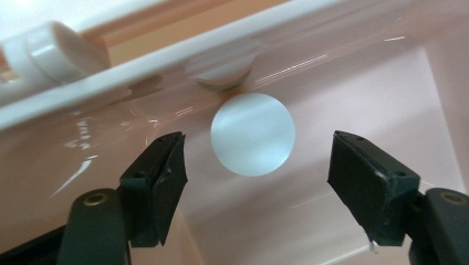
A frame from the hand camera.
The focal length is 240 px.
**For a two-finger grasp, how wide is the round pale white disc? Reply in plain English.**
In reality, the round pale white disc is 3.9 cm wide.

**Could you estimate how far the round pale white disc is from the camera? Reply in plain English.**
The round pale white disc appears at a camera distance of 11.2 cm.

